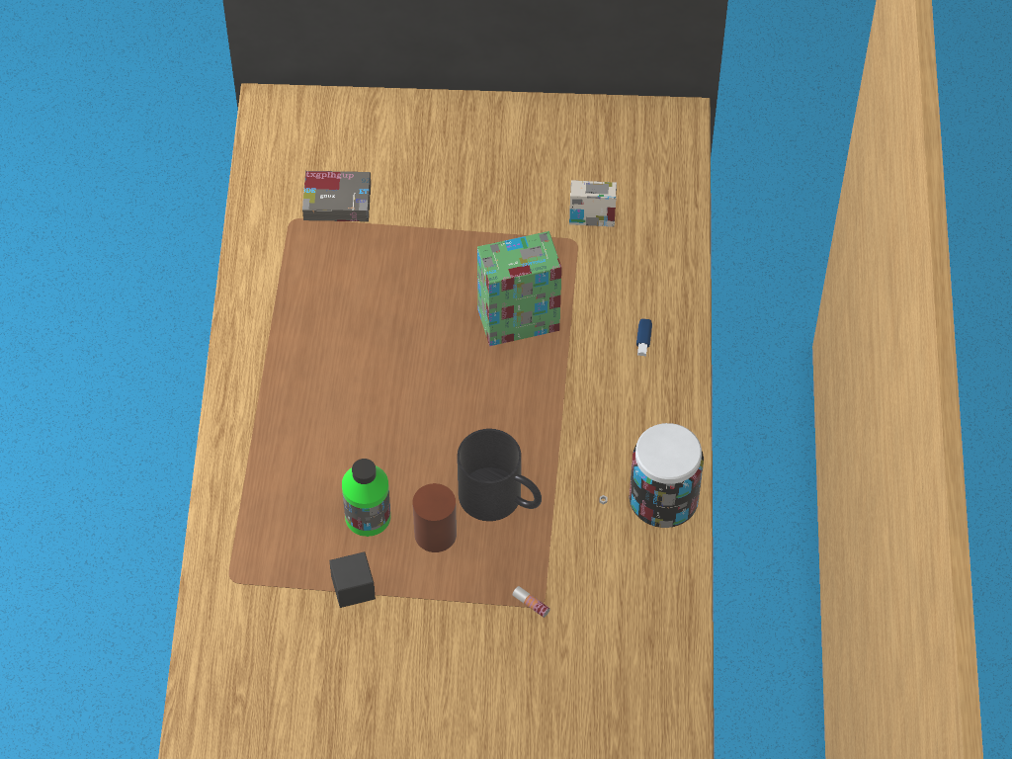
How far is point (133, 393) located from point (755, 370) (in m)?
1.019

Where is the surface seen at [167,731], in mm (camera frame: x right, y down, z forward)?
(-414, 431, 3118)

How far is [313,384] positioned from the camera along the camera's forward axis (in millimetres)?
3391

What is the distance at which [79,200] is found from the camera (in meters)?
4.382

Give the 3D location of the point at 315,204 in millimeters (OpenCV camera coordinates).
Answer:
(-263, -242, 3520)

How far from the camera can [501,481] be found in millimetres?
3201

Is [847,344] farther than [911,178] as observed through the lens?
Yes

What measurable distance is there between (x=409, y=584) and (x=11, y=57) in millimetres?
1741

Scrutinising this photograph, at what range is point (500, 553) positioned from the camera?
3.252 metres

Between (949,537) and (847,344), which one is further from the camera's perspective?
(847,344)

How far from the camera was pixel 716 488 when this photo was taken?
407.1 cm

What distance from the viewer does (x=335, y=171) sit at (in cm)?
355.1

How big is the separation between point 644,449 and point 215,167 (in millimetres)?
1472

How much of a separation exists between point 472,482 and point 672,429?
0.260m

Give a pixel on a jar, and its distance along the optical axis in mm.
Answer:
[666, 475], 3173 mm

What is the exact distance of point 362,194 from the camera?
3.530 meters

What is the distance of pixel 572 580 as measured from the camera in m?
3.232

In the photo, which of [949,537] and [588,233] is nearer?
[949,537]
